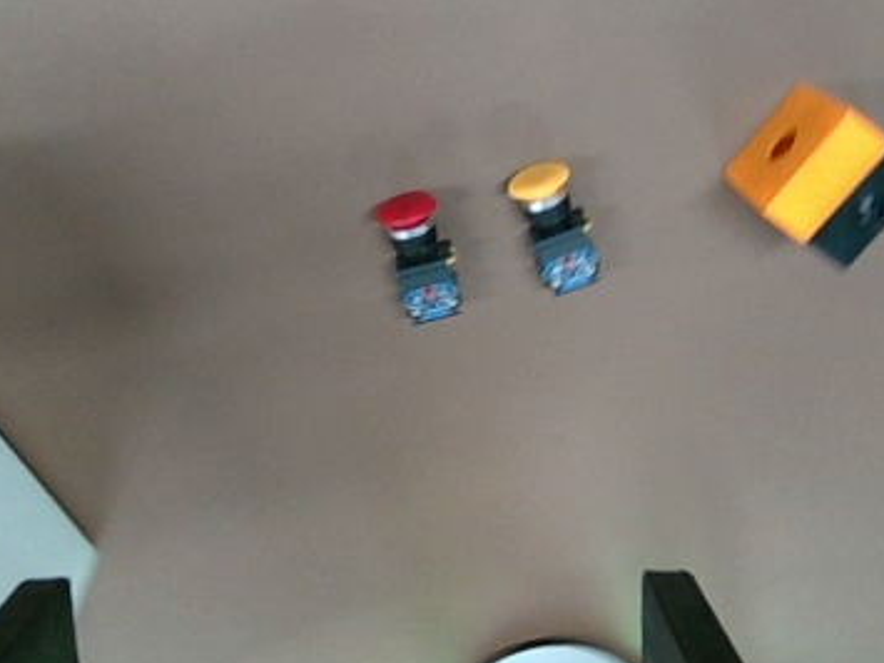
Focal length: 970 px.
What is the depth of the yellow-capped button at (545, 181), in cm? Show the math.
True size ≈ 3.9 cm
Endpoints: (506, 193), (568, 175)
Size in the image = √((568 - 506)² + (193 - 175)²) = 65 px
Distance from the camera = focal length · true size / size in the image = 970 · 3.9 / 65 = 58.2 cm
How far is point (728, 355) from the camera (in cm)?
65.5
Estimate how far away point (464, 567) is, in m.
0.716
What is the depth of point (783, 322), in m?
0.646
